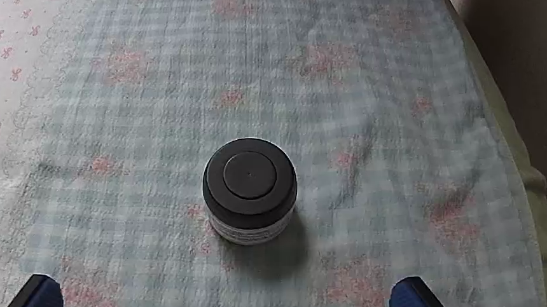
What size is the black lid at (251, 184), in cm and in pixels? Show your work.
Actual span ≈ 5.2 cm
Opposite edges: (203, 184), (296, 184)
Apparent span = 296 - 203 = 93 px
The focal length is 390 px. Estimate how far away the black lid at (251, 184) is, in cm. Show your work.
Distance = focal length × actual span / apparent span = 390 × 5.2 / 93 = 21.8 cm
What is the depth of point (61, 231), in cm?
25.1
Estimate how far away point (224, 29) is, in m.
0.34
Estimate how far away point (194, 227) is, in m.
0.25
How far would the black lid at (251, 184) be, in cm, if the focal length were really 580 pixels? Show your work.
Distance = focal length × actual span / apparent span = 580 × 5.2 / 93 = 32.4 cm
